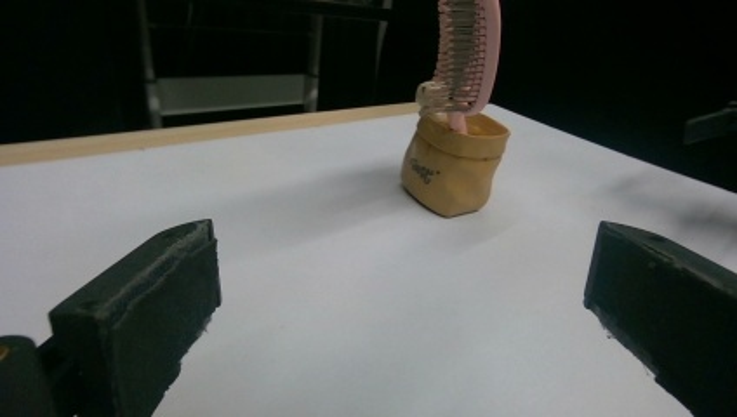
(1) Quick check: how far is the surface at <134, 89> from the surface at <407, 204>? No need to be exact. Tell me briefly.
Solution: About 1529 mm, straight-line.
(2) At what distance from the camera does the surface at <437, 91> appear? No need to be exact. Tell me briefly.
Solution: Depth: 303 mm.
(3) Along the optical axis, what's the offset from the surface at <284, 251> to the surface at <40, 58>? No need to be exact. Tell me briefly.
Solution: Something like 840 mm.
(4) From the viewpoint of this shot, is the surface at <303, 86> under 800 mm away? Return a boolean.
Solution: false
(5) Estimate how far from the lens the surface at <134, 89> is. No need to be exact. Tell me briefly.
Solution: It's about 1454 mm away.
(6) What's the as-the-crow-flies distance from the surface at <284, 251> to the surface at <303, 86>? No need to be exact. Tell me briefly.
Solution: Around 1792 mm, point to point.
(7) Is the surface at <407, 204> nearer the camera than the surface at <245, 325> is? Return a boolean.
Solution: false
